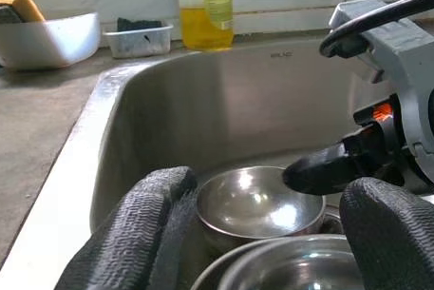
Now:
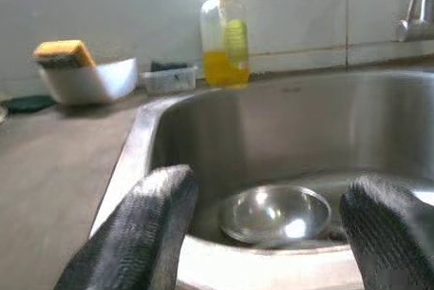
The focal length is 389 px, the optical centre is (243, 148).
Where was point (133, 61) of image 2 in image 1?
[93, 16]
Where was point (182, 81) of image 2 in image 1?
[154, 42]
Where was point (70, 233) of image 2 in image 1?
out of view
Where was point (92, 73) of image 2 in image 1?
[41, 30]
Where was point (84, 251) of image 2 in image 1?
on the gripper
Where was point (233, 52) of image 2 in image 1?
[214, 9]
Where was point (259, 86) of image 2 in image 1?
[245, 49]
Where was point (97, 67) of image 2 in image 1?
[47, 23]
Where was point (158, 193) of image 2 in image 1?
on the gripper
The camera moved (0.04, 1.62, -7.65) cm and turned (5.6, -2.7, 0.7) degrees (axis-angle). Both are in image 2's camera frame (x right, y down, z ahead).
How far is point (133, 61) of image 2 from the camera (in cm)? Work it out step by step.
In image 1: (93, 16)
Lens distortion: small
With the camera's turn undone = (93, 16) rotated by (-5.6, 2.7, -0.7) degrees = (116, 61)
Disparity in x = 116 - 133 = -17 px
Pixels from centre = 116 - 243 = -127 px
Depth = (focal length · move right - pixels from centre · move ahead) / disparity = (389 · 0.04 - (-127) · (-7.65)) / (-17) = (15.56 - 971.55) / (-17) = -955.99 / (-17) = 56.2 cm
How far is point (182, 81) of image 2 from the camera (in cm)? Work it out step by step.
In image 1: (154, 42)
Lens distortion: small
With the camera's turn undone = (154, 42) rotated by (-5.6, 2.7, -0.7) degrees = (174, 84)
Disparity in x = 174 - 182 = -8 px, too small to triangulate
Estimated depth ≈ 57.5 cm
